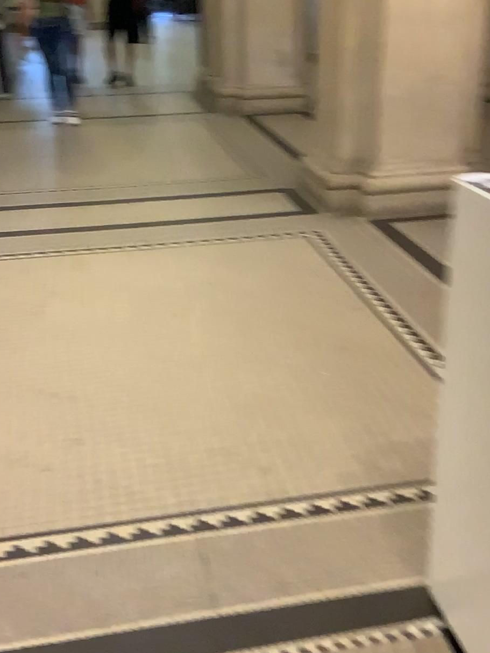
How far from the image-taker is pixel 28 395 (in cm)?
306

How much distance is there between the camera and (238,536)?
7.40 ft

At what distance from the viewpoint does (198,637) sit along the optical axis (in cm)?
192

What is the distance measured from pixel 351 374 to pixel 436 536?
3.91 ft

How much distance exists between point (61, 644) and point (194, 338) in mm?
1721

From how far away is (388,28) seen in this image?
15.8ft

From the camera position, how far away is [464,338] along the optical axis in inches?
67.5

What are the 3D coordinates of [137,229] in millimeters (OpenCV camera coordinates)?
(-617, -558, 4954)

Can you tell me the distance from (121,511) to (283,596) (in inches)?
22.2

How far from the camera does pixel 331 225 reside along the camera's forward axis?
16.2ft

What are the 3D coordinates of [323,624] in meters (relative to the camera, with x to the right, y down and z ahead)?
(0.18, 0.68, 1.95)

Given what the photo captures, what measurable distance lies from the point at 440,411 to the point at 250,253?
8.94 feet

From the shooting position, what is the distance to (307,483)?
8.19ft

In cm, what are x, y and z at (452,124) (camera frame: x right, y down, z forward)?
(120, -117, 495)

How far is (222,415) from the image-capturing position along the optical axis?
2885 mm

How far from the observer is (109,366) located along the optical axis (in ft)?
10.7
